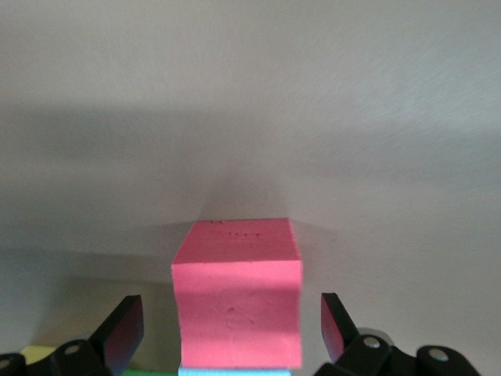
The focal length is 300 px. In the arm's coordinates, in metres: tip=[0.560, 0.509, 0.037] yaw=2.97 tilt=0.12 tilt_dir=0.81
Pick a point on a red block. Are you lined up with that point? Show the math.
Red block: at (237, 294)
Where the gripper would land: (232, 299)
Gap right in the picture: about 0.005 m
Gap up in the picture: about 0.017 m
Picture right, in the arm's axes = (cos(yaw), sin(yaw)) = (cos(2.97), sin(2.97)) = (-0.985, 0.171)
Picture up, in the arm's axes = (-sin(yaw), cos(yaw)) = (-0.171, -0.985)
Move = gap right * picture right + gap up * picture up = 0.005 * (-0.985, 0.171) + 0.017 * (-0.171, -0.985) = (-0.008, -0.016) m
Target = tip + move = (0.560, 0.509) + (-0.008, -0.016) = (0.552, 0.493) m
Distance to move = sqrt((-0.008)^2 + (-0.016)^2) = 0.018 m
Lined up (within 0.02 m)? 0.018 < 0.02, so yes
